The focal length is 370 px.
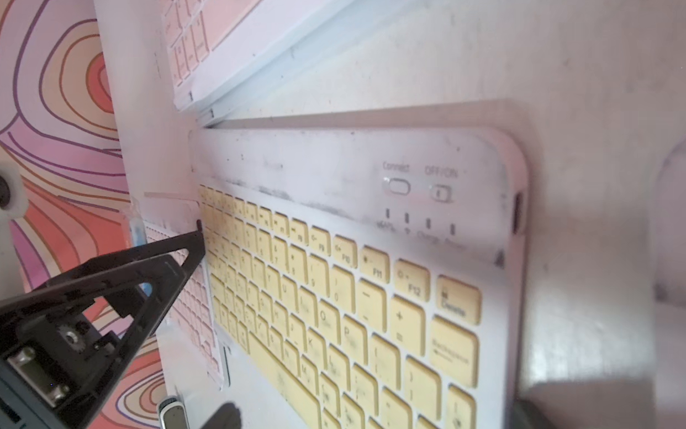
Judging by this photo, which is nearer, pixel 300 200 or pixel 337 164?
pixel 337 164

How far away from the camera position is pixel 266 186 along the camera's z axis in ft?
0.623

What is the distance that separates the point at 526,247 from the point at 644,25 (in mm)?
47

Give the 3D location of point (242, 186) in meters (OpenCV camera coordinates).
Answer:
(-0.056, -0.015, 0.216)

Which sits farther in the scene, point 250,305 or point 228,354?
point 228,354

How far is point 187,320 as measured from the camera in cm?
39.7

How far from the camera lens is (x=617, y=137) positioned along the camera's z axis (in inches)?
2.63

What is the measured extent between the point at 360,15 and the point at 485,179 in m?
0.061

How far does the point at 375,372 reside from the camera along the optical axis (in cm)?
13.9

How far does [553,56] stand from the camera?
0.244 ft

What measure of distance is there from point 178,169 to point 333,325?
24.5cm

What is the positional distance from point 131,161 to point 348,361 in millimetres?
487

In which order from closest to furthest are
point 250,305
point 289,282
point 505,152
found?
1. point 505,152
2. point 289,282
3. point 250,305

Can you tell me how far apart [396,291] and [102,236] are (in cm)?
64.9

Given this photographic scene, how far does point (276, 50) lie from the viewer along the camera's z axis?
0.141m

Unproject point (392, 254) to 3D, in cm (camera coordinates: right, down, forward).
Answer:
(1.7, 1.2, 12.1)

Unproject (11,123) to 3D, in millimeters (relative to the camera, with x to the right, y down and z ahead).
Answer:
(-462, -119, 561)

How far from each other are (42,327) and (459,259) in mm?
195

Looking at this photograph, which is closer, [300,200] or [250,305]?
[300,200]

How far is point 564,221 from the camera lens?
7.7cm

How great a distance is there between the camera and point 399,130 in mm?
110

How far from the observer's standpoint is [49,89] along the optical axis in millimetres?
582

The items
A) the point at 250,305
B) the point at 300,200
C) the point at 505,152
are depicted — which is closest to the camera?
the point at 505,152
